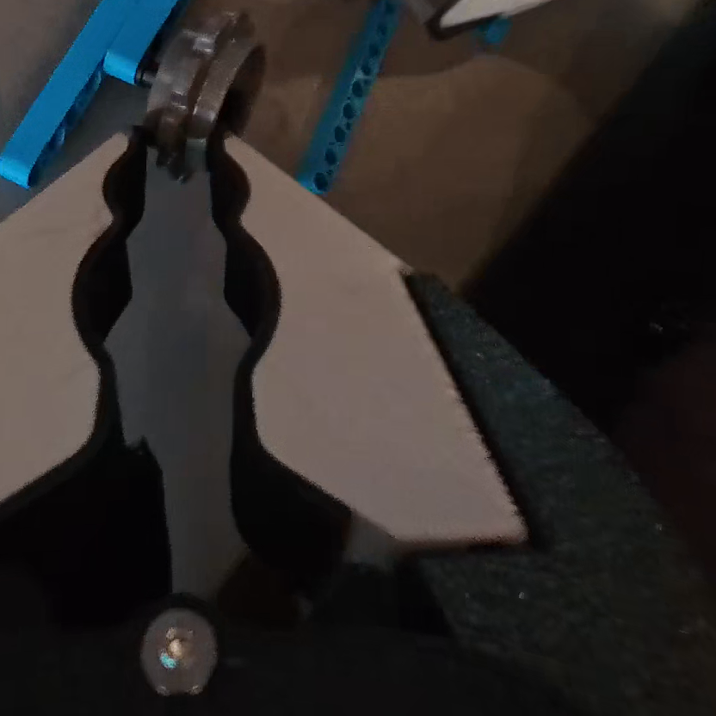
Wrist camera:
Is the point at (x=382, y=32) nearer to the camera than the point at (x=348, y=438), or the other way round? point at (x=348, y=438)
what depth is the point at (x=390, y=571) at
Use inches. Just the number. 2.8
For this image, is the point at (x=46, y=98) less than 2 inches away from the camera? No.
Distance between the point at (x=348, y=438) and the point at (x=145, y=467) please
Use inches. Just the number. 4.0
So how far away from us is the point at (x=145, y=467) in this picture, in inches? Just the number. 6.5
